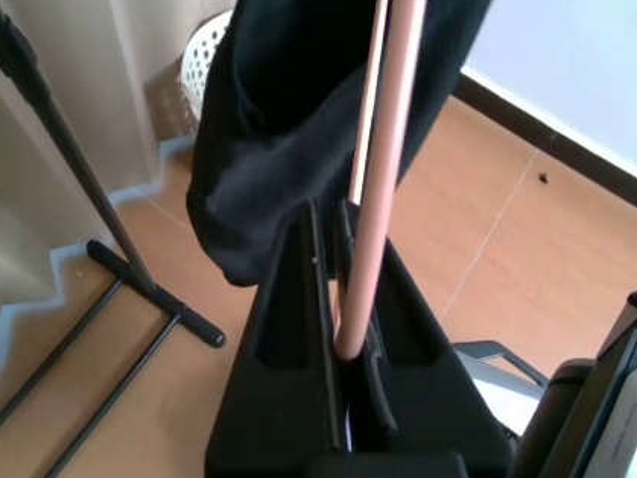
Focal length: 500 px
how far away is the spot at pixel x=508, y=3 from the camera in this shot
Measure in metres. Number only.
1.234
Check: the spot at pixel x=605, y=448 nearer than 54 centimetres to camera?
yep
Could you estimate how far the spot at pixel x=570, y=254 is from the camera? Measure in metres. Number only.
1.361
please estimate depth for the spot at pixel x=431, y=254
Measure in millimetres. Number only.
1314
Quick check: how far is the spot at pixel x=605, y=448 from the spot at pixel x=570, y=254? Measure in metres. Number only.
1.156
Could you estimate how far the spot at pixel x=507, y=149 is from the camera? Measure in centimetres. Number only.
147.6
